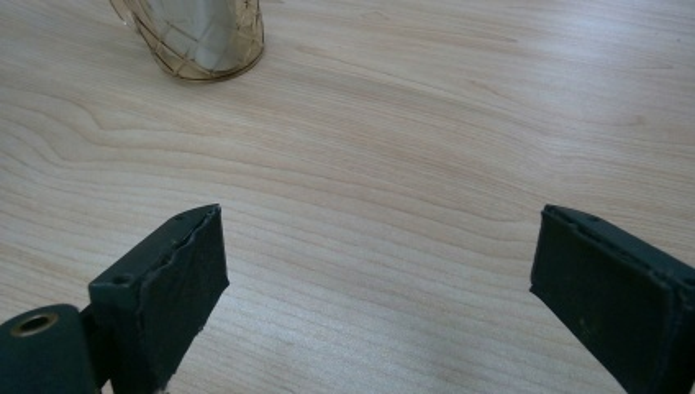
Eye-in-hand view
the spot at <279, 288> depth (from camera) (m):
0.145
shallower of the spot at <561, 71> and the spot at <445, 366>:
spot at <445, 366>
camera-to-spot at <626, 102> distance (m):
0.210
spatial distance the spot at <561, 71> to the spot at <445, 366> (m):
0.202
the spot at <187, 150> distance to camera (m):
0.187
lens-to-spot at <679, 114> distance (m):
0.205
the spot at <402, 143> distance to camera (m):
0.190
